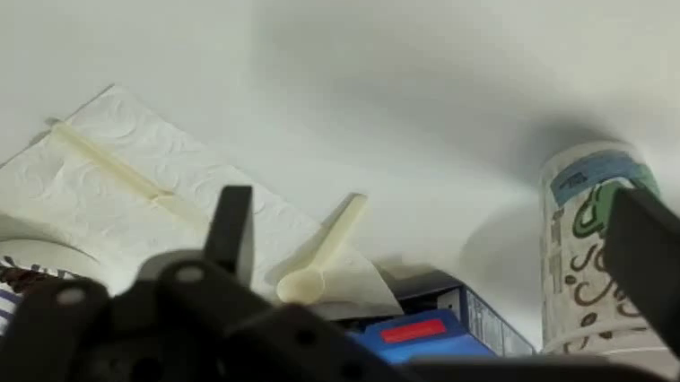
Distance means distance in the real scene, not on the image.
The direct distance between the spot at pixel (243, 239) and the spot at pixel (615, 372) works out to 7 cm.
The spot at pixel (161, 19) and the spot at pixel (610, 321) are 25 cm apart.
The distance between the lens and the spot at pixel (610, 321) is 30 cm.
